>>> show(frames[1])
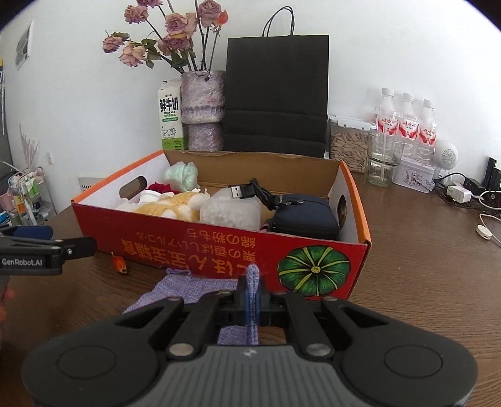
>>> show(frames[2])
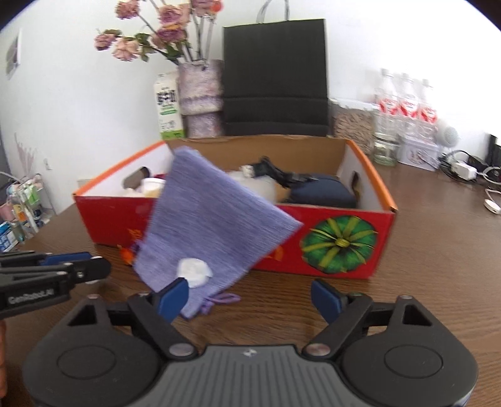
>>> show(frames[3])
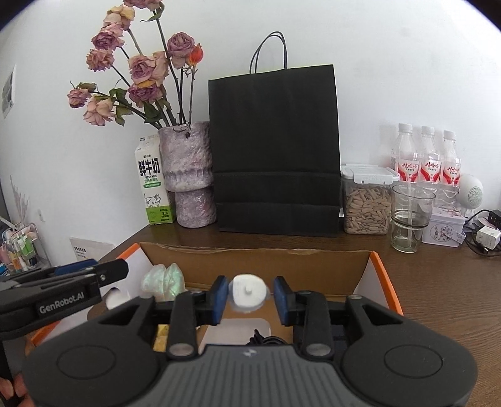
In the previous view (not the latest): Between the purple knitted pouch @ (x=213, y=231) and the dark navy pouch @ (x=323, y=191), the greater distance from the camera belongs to the dark navy pouch.
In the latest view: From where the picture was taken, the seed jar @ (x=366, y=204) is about 0.402 m away.
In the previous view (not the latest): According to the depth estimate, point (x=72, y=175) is 1.018 m from the camera.
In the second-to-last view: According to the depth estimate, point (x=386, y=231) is 0.151 m from the camera.
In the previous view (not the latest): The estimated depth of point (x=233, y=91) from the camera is 0.498 m.
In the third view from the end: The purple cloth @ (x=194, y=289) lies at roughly 0.205 m from the camera.
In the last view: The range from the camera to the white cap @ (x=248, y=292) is 0.122 m.
